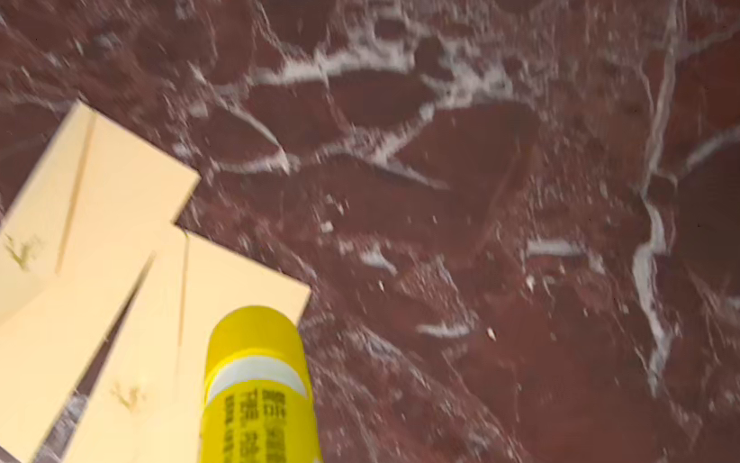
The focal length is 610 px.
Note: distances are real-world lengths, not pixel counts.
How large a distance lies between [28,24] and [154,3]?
4.02 inches

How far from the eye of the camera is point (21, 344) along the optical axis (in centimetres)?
38.8

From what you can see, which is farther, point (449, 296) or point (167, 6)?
point (167, 6)

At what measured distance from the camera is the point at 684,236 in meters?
0.433

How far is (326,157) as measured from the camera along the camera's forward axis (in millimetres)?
431

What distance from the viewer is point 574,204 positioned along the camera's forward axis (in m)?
0.434

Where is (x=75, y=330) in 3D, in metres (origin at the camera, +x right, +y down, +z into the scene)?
(-0.206, 0.064, 0.392)

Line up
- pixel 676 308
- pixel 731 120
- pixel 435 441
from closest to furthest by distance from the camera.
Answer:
pixel 435 441, pixel 676 308, pixel 731 120

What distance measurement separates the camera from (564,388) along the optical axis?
1.338 feet

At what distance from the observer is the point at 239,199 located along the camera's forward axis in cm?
42.0

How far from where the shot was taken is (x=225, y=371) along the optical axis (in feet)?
0.419

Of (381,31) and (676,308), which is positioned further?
(381,31)

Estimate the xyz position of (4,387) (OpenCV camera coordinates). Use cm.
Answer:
(-25.3, 10.1, 38.0)

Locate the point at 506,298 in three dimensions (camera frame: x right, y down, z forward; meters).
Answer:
(0.084, 0.041, 0.418)

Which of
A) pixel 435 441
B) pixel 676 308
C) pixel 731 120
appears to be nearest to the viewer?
pixel 435 441

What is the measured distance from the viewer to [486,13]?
460mm

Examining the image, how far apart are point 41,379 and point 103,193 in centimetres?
12.9

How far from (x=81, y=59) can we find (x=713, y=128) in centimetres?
44.6

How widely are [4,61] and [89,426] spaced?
26.9cm

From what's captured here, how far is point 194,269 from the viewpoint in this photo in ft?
1.333

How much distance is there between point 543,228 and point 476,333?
0.080 metres

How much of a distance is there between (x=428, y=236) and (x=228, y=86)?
0.578 ft

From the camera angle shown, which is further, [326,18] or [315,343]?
[326,18]
